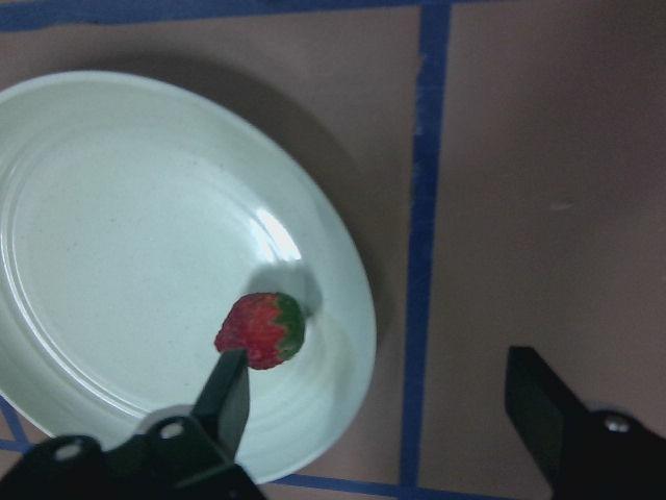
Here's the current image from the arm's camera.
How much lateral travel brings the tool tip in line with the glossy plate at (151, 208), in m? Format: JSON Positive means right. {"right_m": -0.092}
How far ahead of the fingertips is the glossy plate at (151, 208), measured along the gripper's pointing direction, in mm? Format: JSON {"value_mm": 53}
